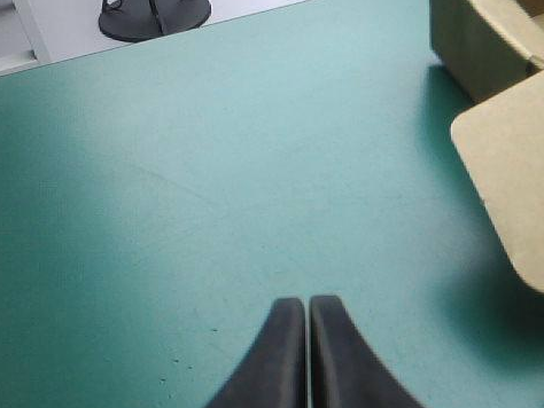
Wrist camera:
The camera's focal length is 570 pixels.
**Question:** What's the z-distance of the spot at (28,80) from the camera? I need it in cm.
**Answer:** 63.5 centimeters from the camera.

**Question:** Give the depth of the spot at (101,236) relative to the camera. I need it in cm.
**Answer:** Close to 44.6 centimeters.

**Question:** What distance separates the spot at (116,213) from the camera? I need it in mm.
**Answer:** It's about 463 millimeters away.

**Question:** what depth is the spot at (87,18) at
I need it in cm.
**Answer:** Roughly 280.3 centimeters from the viewpoint.

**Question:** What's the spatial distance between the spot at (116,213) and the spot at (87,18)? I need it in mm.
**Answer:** About 2626 millimeters.

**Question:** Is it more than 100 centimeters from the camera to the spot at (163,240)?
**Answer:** no

